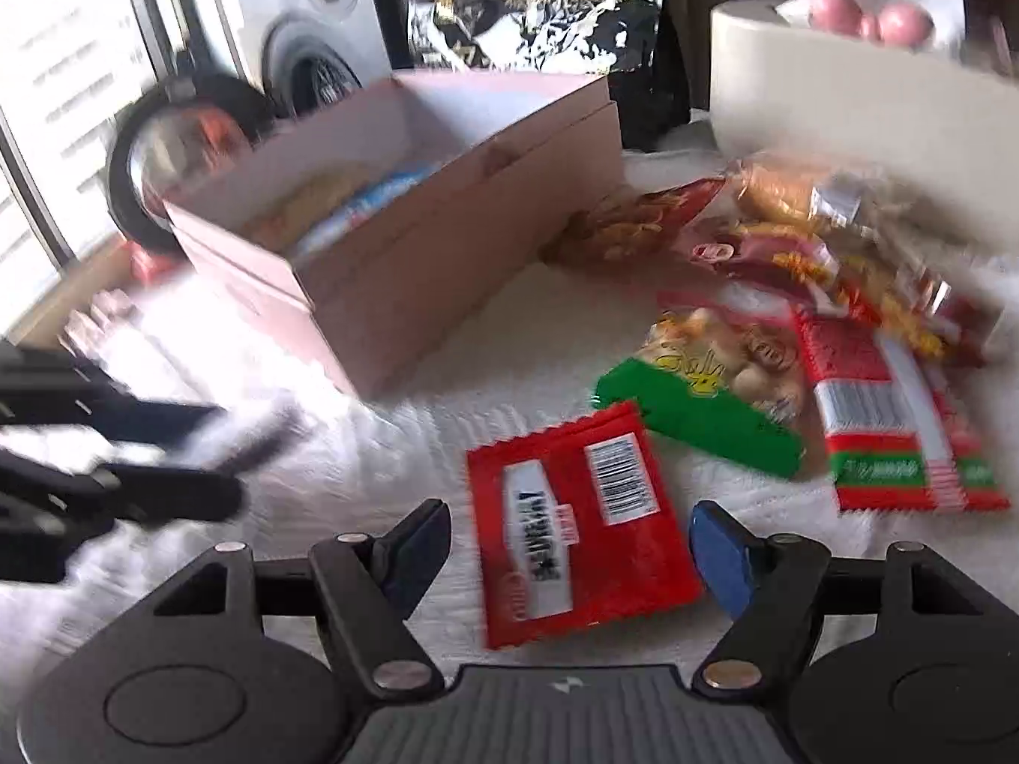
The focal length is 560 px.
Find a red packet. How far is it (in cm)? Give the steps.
Location: (579, 536)
Edges: (478, 546), (667, 500)
Span in the image = √((667 − 478)² + (546 − 500)²) = 195 px
Physical span ≈ 5.9 cm
Depth = focal length × physical span ÷ span in the image = 560 × 5.9 ÷ 195 = 16.9 cm
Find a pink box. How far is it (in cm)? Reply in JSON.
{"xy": [525, 147], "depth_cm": 24.0}
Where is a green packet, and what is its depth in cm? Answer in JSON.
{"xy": [712, 381], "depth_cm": 18.4}
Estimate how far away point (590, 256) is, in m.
0.250
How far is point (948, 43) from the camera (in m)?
0.212
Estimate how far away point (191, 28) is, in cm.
119.0
